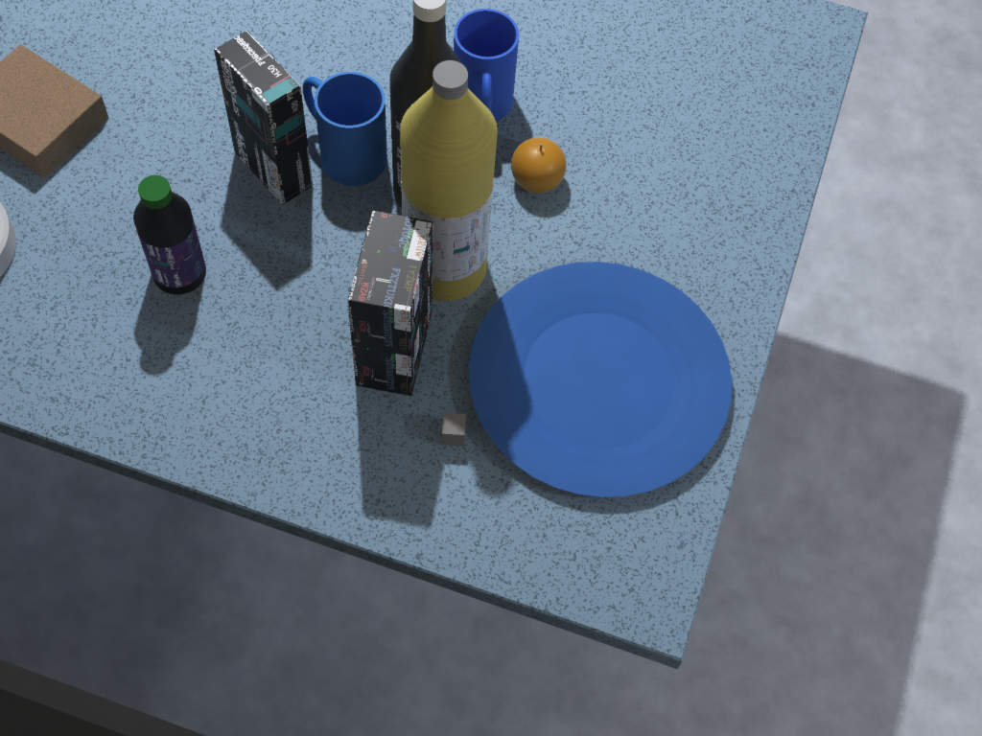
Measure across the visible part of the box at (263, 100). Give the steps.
Actual span ~ 18.8 cm
Endpoints: (250, 33), (284, 203)
Apparent span = sqrt((284 - 250)**2 + (203 - 33)**2) = 173 px
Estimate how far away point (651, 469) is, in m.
1.340
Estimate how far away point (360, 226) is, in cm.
146.8
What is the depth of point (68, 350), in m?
1.385
